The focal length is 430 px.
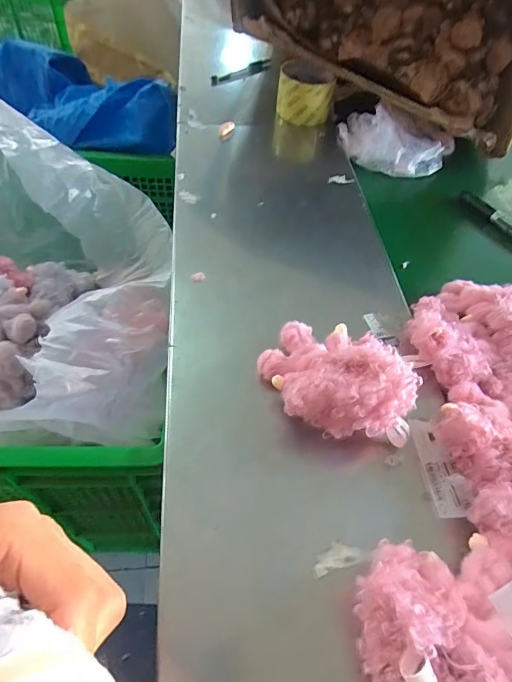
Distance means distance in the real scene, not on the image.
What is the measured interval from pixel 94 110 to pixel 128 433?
0.709 m

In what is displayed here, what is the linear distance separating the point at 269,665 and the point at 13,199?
58.5cm

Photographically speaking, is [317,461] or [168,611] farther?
[317,461]

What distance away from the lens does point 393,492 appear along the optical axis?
32.2 centimetres

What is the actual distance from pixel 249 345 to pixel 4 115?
0.391 metres

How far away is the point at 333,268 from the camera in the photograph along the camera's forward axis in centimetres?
47.2

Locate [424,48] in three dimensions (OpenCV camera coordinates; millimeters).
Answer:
(286, -498, 728)

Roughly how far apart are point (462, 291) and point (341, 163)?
269 mm

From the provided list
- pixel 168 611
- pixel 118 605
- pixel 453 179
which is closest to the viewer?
pixel 118 605

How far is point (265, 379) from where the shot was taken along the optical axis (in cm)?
36.9

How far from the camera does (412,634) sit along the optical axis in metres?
0.219

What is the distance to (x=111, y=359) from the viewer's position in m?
0.374

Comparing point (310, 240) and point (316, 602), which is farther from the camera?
point (310, 240)

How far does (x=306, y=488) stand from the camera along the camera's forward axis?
323 mm

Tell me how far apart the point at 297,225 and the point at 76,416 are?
0.320m

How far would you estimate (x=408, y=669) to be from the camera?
0.219m

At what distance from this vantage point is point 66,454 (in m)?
0.495

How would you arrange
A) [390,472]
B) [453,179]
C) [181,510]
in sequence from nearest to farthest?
1. [181,510]
2. [390,472]
3. [453,179]

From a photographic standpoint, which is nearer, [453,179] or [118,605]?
[118,605]

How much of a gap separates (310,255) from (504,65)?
1.951 feet

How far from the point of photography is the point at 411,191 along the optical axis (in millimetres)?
660

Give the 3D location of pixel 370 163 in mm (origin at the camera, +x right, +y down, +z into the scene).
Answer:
(164, -255, 615)

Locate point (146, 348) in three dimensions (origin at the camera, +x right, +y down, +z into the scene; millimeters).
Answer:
(-107, 8, 418)
